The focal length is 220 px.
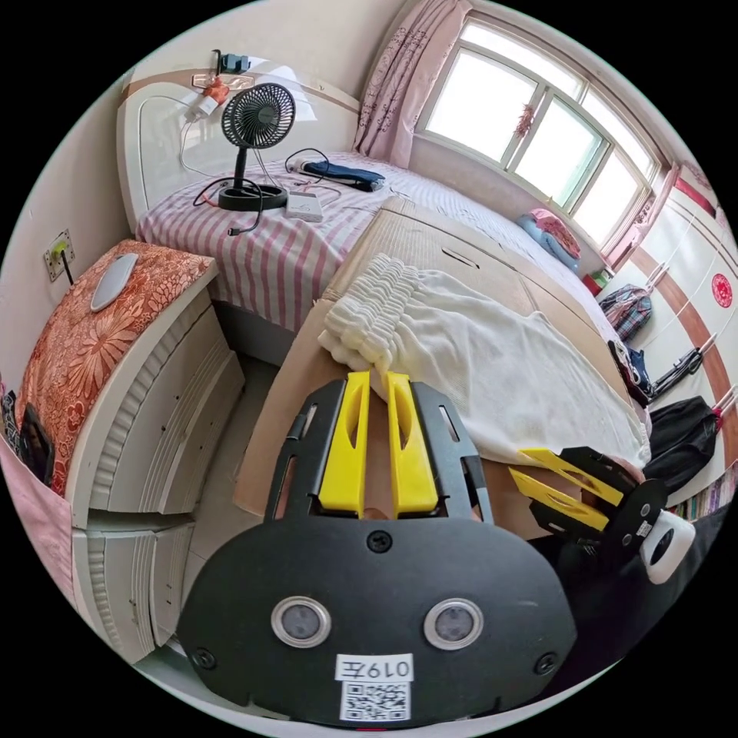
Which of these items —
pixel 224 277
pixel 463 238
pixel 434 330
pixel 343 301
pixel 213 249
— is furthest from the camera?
pixel 463 238

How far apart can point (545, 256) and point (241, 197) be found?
240.2cm

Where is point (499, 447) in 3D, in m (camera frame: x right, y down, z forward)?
(0.186, 0.106, 0.276)

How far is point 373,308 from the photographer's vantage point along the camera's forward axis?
28.2cm

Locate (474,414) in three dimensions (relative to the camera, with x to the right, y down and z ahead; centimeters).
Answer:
(14.9, 5.9, 29.4)

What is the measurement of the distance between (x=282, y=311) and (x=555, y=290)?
130.0 centimetres

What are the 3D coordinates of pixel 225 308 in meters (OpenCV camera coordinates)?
(-0.521, -0.233, 0.648)

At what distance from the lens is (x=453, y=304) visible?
1.214ft

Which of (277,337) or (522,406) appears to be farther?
(277,337)

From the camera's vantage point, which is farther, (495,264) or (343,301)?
(495,264)

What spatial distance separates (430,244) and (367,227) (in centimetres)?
20.5

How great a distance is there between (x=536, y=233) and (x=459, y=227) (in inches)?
78.46

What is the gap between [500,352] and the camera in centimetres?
38.1

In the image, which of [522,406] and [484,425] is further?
[522,406]

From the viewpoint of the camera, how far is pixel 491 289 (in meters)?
0.559

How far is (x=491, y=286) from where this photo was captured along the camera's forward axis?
57.1cm

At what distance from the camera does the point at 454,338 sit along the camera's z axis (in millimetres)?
314

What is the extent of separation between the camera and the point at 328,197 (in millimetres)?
699

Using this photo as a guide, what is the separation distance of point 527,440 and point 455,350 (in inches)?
8.02

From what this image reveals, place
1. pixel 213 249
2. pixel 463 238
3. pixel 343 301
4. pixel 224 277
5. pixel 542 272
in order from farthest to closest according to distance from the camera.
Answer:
pixel 542 272 → pixel 463 238 → pixel 224 277 → pixel 213 249 → pixel 343 301

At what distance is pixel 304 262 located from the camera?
1.574 ft

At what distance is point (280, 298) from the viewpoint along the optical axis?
55.2 cm

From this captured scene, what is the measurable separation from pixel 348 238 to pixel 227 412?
2.774 ft
